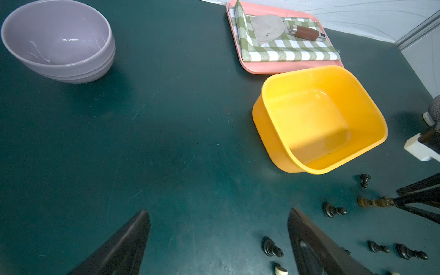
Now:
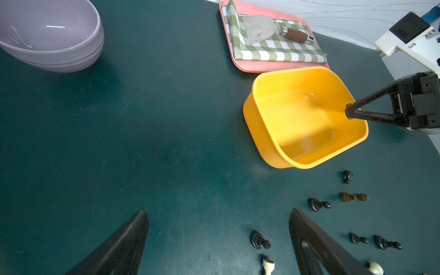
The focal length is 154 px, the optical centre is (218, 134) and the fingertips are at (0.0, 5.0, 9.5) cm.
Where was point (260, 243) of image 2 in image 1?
[272, 251]
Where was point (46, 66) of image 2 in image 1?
[64, 78]
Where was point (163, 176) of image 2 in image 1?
[174, 182]
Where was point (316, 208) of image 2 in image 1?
[331, 214]
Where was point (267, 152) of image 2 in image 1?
[278, 156]
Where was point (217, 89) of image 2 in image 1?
[225, 93]
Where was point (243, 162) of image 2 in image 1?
[253, 167]
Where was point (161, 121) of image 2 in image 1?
[171, 127]
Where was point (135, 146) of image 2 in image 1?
[146, 152]
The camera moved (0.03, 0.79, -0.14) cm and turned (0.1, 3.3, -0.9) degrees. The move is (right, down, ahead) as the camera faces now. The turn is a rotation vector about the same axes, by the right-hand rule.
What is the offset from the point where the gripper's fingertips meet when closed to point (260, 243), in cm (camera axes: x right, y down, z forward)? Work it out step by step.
Same point in image 1: (272, 251)
Lens distortion: small
With the camera's turn undone = (272, 251) rotated by (-0.1, -3.3, 0.9) degrees = (260, 250)
Shift in y = 250 - 243 = 7 px, too small to triangulate
Depth: about 21.8 cm
Right of the camera: about 6.0 cm
Down from the camera: about 14.5 cm
Offset = (right, down, depth) - fingertips = (6.0, 14.5, 21.8) - (0.0, 5.0, 9.5) = (6.0, 9.5, 12.3) cm
If I closed now, would that point be between the fingertips? no
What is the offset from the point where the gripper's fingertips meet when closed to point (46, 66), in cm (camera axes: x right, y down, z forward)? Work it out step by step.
Same point in image 1: (64, 78)
Lens distortion: small
With the camera's turn undone = (64, 78) rotated by (-0.1, -3.3, 0.9) degrees = (46, 72)
Shift in y = 72 - 66 = 6 px, too small to triangulate
Depth: about 19.0 cm
Right of the camera: about -21.2 cm
Down from the camera: about -7.9 cm
Offset = (right, down, depth) - fingertips = (-21.2, -7.9, 19.0) - (0.0, 5.0, 9.5) = (-21.2, -12.9, 9.5) cm
If I closed now, would that point be between the fingertips? no
